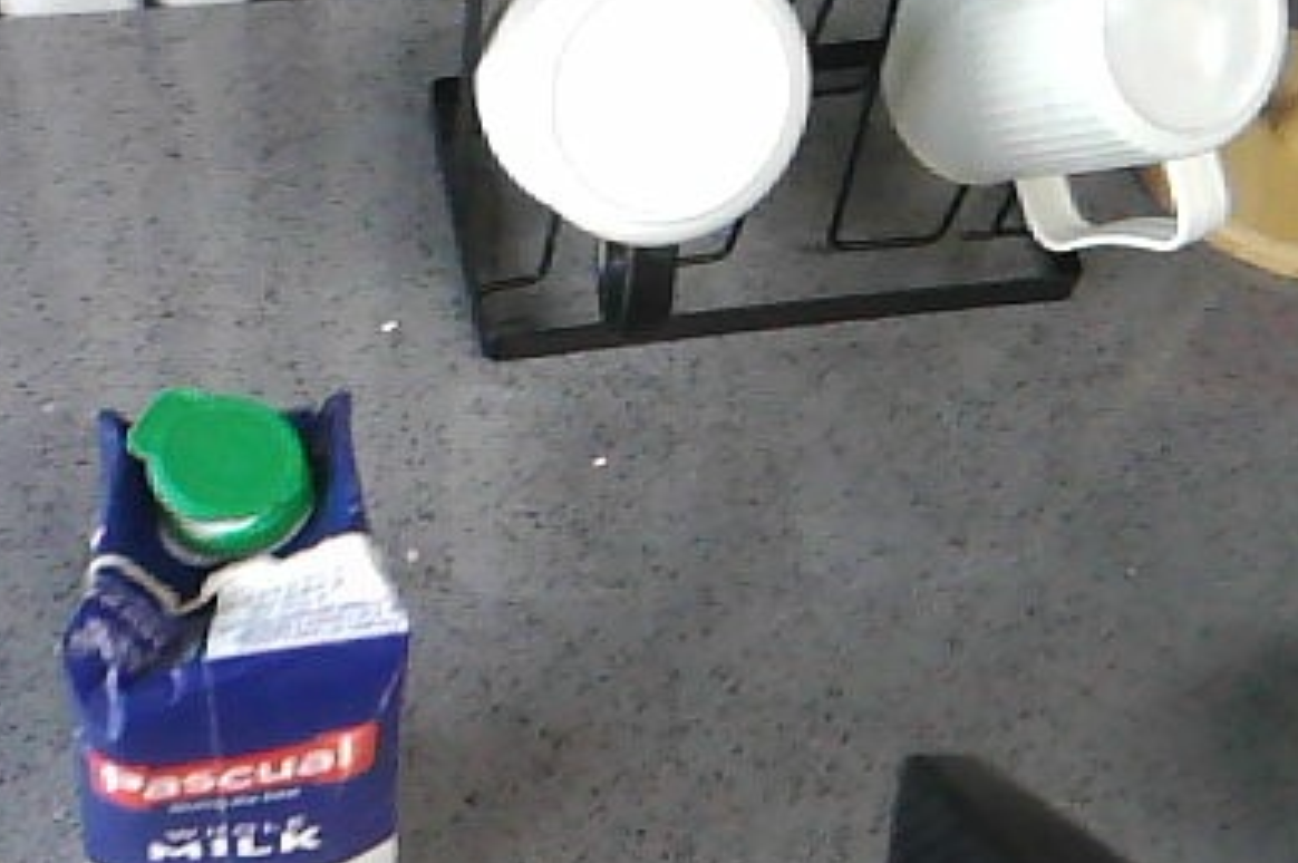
Would recording the width of the green cap at 225,453 in place of the width of the cup underestimate or overestimate the true width of the cup?

underestimate

To lose sight of the cup as quickly as possible by panning, which way should the camera go, right or left?

left

Two claims: the cup is to the left of the green cap at 225,453, or the cup is to the right of the green cap at 225,453, from the camera's view. Which direction appears in the false claim: right or left?

left

If a report wrongly lists one of the cup or the green cap at 225,453 as the smaller, which one does it list?

the cup

Which side edge of the image is the green cap at 225,453 not close to, left or right?

right

If the green cap at 225,453 is ranked as more distant from the camera than the cup, is that ranking wrong or correct?

wrong

